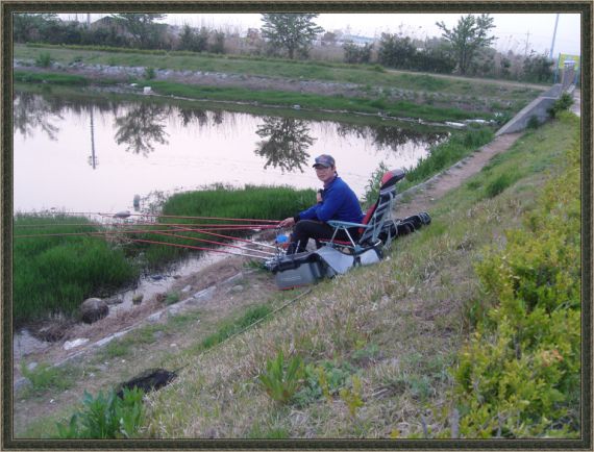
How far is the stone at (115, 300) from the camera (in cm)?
835.2
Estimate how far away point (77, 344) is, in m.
6.84
